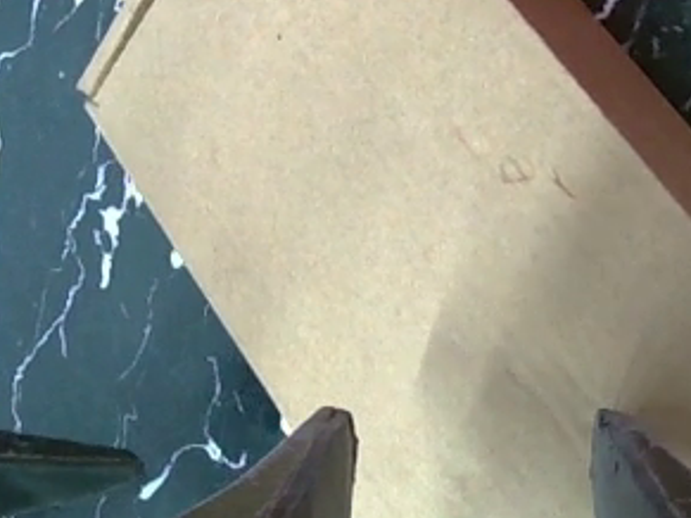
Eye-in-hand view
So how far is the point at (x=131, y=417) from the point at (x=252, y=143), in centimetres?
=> 14.3
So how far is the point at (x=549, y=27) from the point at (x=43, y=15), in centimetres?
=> 20.8
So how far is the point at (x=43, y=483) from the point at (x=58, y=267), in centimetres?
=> 9.0
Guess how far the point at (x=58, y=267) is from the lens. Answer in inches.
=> 12.7
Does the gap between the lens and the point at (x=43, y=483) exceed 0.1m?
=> yes
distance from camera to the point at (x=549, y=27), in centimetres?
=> 16.3
